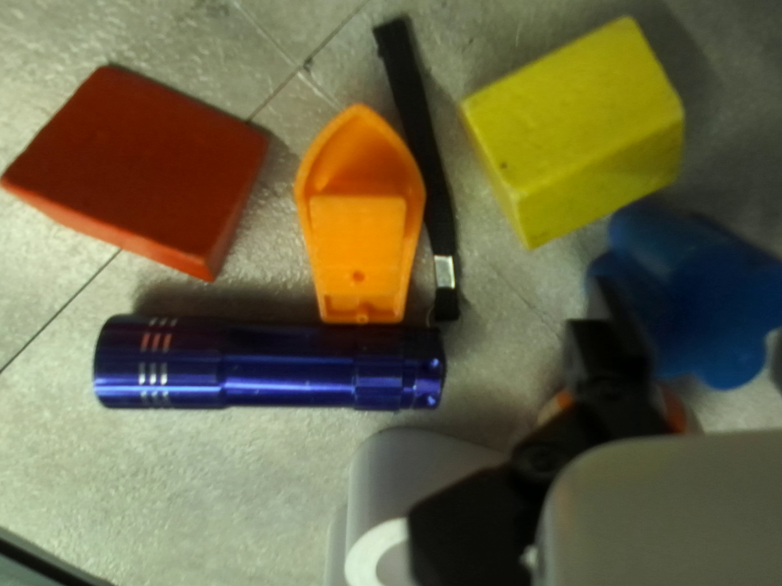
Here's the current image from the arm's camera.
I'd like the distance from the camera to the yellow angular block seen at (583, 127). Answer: about 12.2 centimetres
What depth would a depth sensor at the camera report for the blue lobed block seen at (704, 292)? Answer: about 13.7 centimetres
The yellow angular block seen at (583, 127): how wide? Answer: about 4.2 centimetres
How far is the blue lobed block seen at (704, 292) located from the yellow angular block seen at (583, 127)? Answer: about 4.8 centimetres
